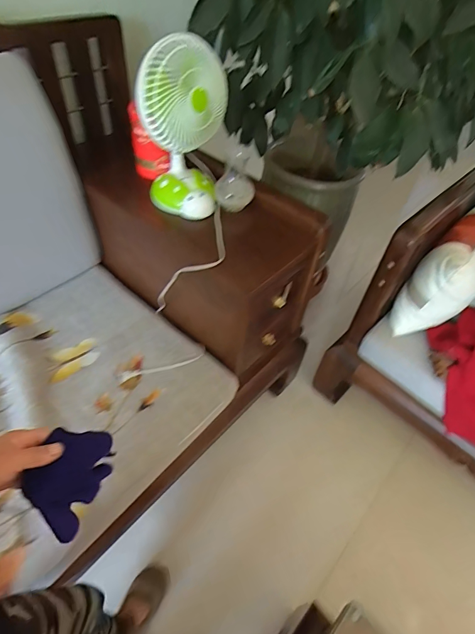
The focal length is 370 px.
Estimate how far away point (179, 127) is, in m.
0.779
